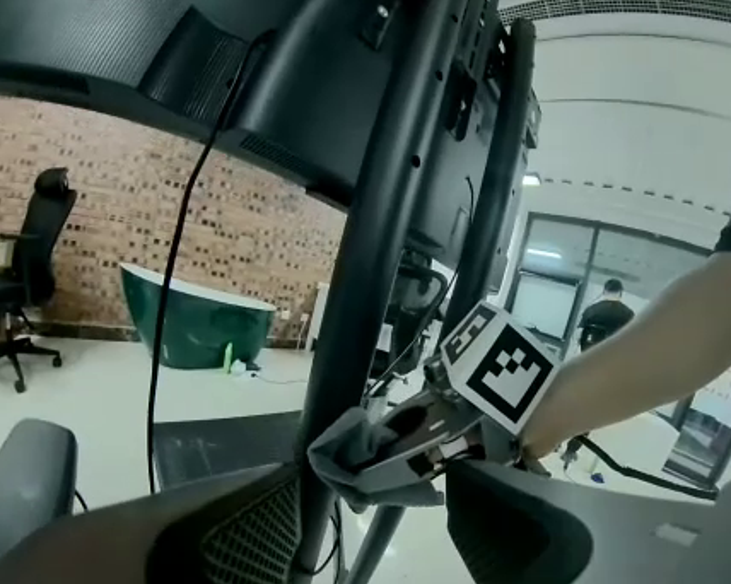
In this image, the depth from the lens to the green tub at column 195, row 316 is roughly 1.647 m.
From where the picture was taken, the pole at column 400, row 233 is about 0.206 m away.
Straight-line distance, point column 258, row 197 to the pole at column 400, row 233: 2.598 m.
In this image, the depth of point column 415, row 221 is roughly 0.372 m.
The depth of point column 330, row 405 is 0.196 m.
